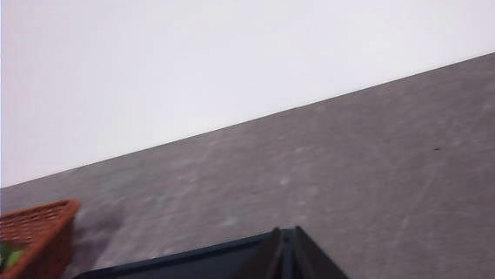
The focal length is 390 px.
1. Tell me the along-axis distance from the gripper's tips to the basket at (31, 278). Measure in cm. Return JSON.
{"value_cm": 22.0}
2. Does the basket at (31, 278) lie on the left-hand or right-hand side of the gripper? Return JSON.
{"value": "left"}
